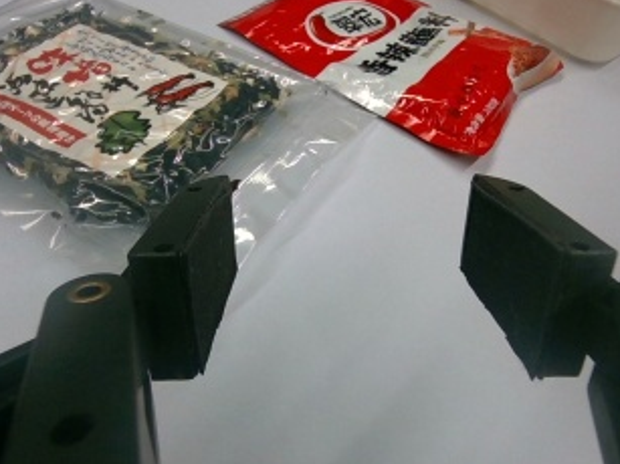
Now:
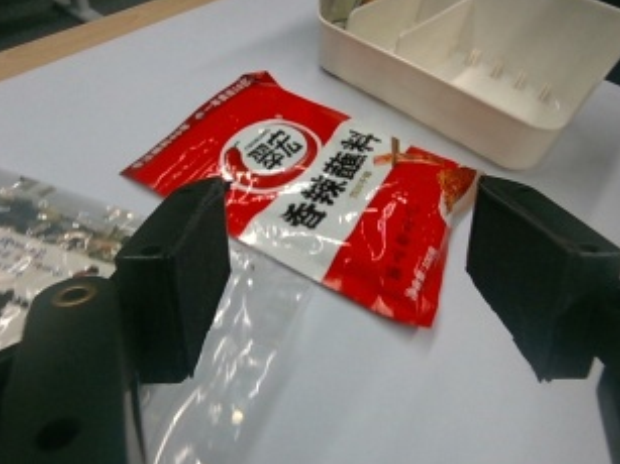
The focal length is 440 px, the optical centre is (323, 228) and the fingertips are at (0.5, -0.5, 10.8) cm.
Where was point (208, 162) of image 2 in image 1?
[296, 22]
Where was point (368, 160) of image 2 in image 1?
[443, 32]
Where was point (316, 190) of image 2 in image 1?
[390, 52]
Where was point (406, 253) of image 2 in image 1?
[469, 100]
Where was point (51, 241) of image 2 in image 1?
[159, 52]
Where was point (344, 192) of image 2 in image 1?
[416, 54]
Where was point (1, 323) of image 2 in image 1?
[117, 94]
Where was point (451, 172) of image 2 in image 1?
[523, 48]
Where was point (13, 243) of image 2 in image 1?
[129, 49]
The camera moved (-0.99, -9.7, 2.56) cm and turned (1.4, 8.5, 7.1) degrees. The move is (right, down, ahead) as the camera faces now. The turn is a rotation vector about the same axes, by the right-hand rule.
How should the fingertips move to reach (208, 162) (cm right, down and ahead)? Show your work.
Match in image 1: (296, 22)
Lens distortion: small
Corrected for the turn = (296, 22) rotated by (-1.4, -8.5, -7.1) degrees = (205, 39)
Disparity in y = 39 - 162 = -123 px
Pixels from centre = 39 - 228 = -189 px
Depth = (focal length × move down - pixels from centre × move ahead) / disparity = (440 × (-9.7) - (-189) × 2.56) / (-123) = (-4268 - (-483.84)) / (-123) = -3784.16 / (-123) = 30.8 cm
Right of the camera = (x - centre x) × depth / focal length = (208 - 323) × 30.8 / 440 = -8.1 cm
Down from the camera = (y - centre y) × depth / focal length = (162 - 228) × 30.8 / 440 = -4.6 cm
Offset = (right, down, depth) - fingertips = (-8.1, -4.6, 30.8) - (0.5, -0.5, 10.8) = (-8.6, -4.1, 20.0) cm
Between the fingers? no
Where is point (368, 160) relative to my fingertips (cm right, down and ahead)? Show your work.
Match in image 1: (443, 32)
Lens distortion: small
Corrected for the turn = (443, 32) rotated by (-1.4, -8.5, -7.1) degrees = (351, 40)
Disparity in y = 40 - 160 = -120 px
Pixels from centre = 40 - 228 = -188 px
Depth = (focal length × move down - pixels from centre × move ahead) / disparity = (440 × (-9.7) - (-188) × 2.56) / (-120) = (-4268 - (-481.28)) / (-120) = -3786.72 / (-120) = 31.6 cm
Right of the camera = (x - centre x) × depth / focal length = (368 - 323) × 31.6 / 440 = 3.2 cm
Down from the camera = (y - centre y) × depth / focal length = (160 - 228) × 31.6 / 440 = -4.9 cm
Offset = (right, down, depth) - fingertips = (3.2, -4.9, 31.6) - (0.5, -0.5, 10.8) = (2.7, -4.4, 20.8) cm
Between the fingers? no
